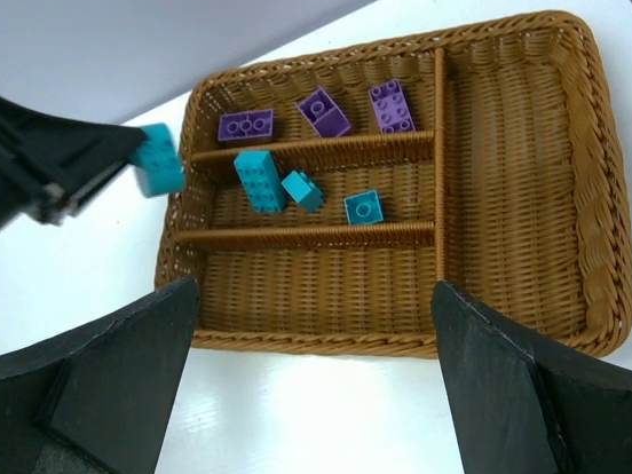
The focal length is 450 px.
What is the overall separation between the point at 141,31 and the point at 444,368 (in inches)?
19.84

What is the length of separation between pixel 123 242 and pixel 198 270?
13.6cm

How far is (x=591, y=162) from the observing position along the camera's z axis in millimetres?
348

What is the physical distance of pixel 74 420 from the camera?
81 millimetres

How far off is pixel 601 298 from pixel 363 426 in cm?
21.6

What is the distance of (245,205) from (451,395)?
39.6 cm

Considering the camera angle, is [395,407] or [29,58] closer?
[395,407]

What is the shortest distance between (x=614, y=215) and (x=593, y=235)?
0.082 feet

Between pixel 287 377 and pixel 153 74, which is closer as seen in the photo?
pixel 287 377

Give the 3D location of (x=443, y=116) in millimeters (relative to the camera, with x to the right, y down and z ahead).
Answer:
(111, -105, 387)

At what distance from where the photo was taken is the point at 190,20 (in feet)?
1.625

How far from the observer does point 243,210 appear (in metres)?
0.493

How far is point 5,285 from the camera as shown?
1.960 feet

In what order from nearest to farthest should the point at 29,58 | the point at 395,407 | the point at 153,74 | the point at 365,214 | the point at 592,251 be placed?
the point at 592,251, the point at 395,407, the point at 365,214, the point at 29,58, the point at 153,74

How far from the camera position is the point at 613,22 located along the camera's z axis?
1.359 feet

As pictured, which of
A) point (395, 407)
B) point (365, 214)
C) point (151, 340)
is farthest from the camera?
point (365, 214)

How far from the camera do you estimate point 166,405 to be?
0.125 meters

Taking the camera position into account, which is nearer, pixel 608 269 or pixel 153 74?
pixel 608 269

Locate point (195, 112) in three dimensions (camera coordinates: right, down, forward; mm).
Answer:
(-130, -134, 488)

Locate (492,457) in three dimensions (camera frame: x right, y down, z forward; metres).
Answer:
(0.037, 0.046, 0.093)

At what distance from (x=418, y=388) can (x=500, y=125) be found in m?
0.254

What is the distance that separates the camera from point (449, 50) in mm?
416

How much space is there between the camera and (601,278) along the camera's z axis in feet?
1.041
